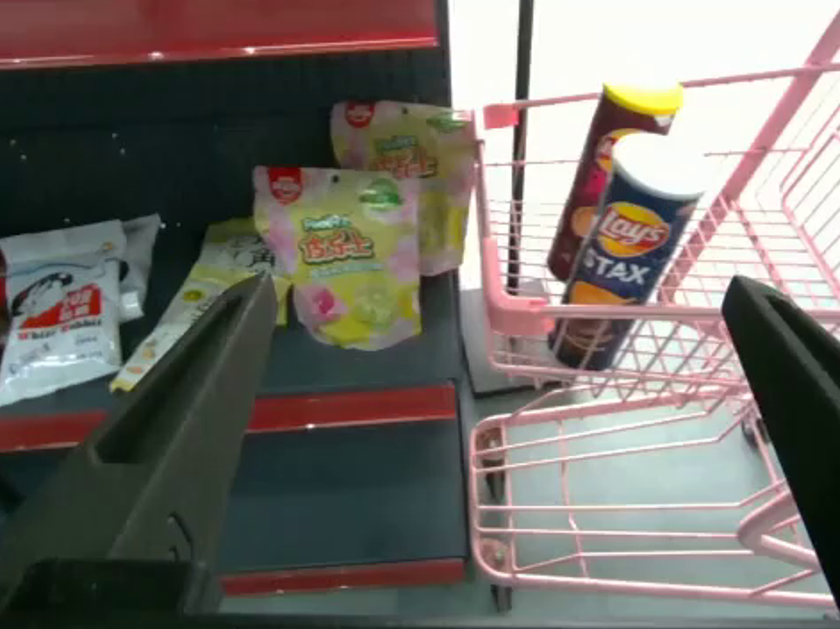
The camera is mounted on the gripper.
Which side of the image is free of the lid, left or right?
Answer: left
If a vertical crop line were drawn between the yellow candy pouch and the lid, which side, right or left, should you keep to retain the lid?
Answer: right
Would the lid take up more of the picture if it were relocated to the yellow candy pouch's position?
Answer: no
